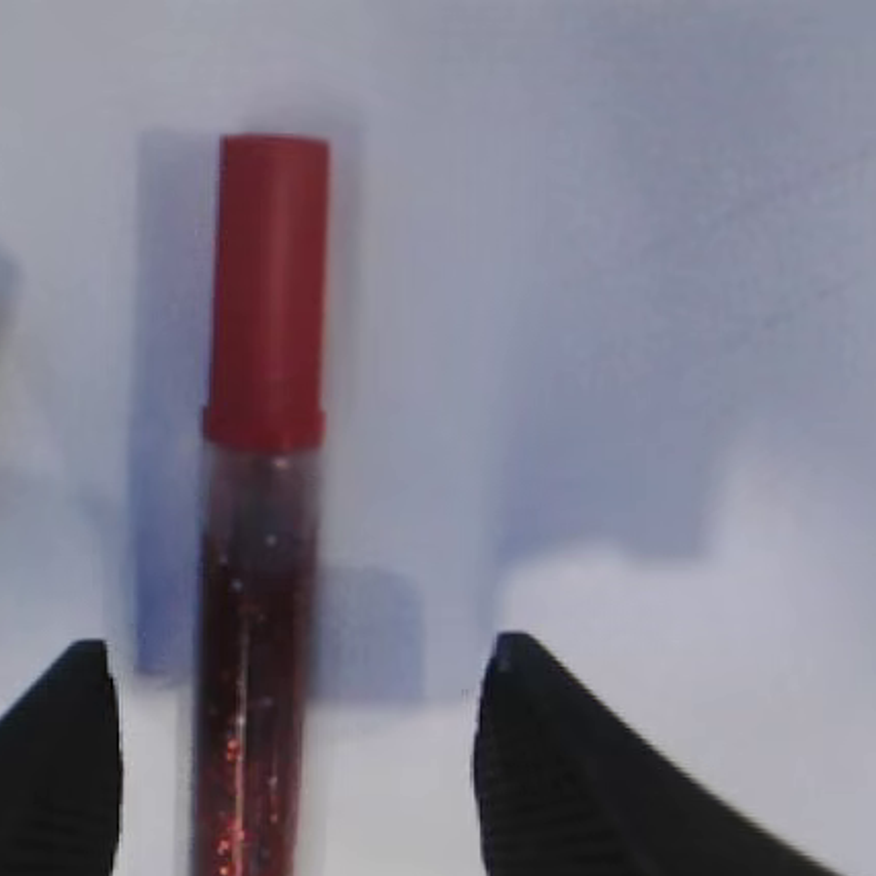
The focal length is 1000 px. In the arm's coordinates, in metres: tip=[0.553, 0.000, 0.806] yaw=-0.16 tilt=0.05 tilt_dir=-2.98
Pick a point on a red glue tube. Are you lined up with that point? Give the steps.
Red glue tube: at (263, 425)
Where the gripper would land: (292, 664)
Offset right in the image ~ -0.003 m
Offset up in the image ~ 0.031 m
Image right, in the arm's axes = (cos(yaw), sin(yaw)) = (cos(-0.16), sin(-0.16)) = (0.987, -0.159)
Image up, in the arm's axes = (-sin(yaw), cos(yaw)) = (0.159, 0.987)
Move = offset right * image right + offset up * image up = -0.003 * (0.987, -0.159) + 0.031 * (0.159, 0.987) = (0.002, 0.031) m
New position = tip + move = (0.553, 0.000) + (0.002, 0.031) = (0.555, 0.031) m
Length of the move = sqrt(0.002**2 + 0.031**2) = 0.031 m
Lined up (within 0.02 m)? 0.031 >= 0.02, so no
